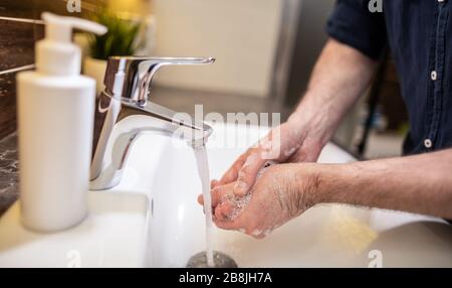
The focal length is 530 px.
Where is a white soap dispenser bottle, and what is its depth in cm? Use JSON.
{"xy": [55, 128], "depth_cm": 44.2}
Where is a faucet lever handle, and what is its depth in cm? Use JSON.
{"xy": [140, 75], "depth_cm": 53.5}
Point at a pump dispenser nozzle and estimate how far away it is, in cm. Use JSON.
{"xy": [62, 44], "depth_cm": 43.5}
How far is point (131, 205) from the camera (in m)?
0.55
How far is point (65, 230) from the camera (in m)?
0.49
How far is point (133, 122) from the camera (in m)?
0.55
